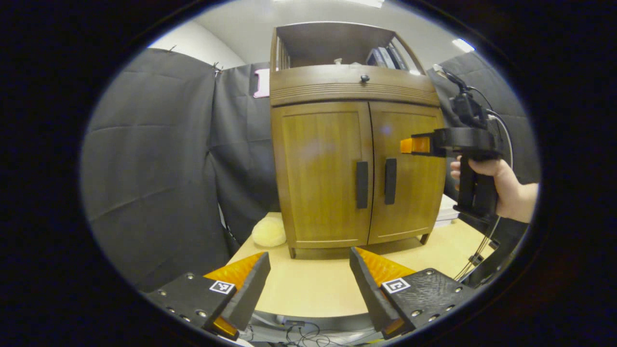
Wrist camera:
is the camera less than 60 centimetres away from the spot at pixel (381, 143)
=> Yes.
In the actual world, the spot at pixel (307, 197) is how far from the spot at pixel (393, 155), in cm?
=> 31.4 centimetres.
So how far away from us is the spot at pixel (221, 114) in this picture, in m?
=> 0.918 metres.
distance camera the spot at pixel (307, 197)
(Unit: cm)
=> 49.2 centimetres.
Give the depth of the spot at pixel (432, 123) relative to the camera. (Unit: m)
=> 0.380 metres.
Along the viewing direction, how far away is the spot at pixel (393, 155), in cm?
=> 42.9 centimetres.
